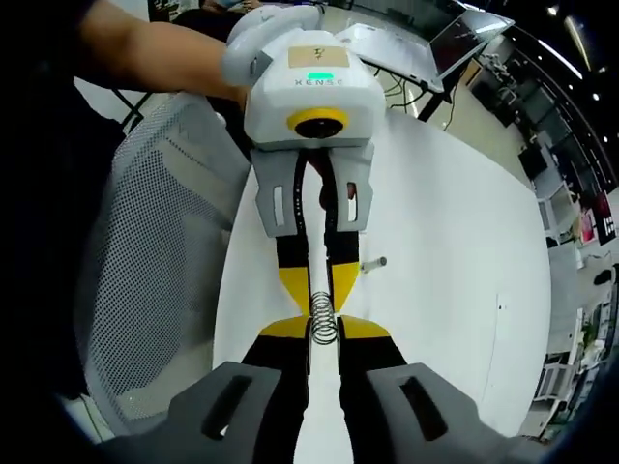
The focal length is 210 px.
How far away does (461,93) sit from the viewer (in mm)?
2676

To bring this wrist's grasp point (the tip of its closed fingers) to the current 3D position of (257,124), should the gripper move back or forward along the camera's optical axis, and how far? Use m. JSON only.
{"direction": "back", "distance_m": 0.043}

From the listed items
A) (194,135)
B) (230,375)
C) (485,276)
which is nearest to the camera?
(230,375)

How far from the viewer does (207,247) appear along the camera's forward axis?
0.268m

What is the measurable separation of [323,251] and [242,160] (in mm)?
192

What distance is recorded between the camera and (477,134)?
207.9 centimetres

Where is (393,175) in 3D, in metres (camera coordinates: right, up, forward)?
(0.145, 0.105, 0.363)

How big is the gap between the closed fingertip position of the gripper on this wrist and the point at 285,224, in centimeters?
7.1

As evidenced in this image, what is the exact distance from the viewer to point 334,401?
0.708 ft

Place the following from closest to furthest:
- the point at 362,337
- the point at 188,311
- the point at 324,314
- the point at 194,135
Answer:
the point at 362,337
the point at 324,314
the point at 194,135
the point at 188,311

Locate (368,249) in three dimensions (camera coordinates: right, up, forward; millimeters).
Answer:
(77, -29, 302)

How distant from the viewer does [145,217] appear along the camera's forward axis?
0.163 meters

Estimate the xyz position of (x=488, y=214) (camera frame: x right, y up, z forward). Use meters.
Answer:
(0.452, 0.044, 0.400)

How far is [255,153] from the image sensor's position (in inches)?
4.91

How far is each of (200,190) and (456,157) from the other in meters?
0.589

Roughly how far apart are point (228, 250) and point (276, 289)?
0.084m

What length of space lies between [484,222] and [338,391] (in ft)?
1.581

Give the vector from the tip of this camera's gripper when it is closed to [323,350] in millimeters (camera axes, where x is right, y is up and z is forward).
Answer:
(5, -99, 117)

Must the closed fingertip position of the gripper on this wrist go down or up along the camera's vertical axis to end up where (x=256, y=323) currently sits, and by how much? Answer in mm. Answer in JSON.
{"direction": "down", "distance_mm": 59}

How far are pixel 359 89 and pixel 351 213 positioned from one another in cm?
8.7

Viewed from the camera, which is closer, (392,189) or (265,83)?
(265,83)

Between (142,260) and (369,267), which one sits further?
(369,267)

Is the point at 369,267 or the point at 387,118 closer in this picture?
the point at 369,267

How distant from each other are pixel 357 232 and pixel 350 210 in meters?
0.017

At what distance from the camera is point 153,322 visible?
0.544ft

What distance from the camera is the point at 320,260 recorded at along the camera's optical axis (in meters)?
0.284

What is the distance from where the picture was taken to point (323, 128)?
85mm
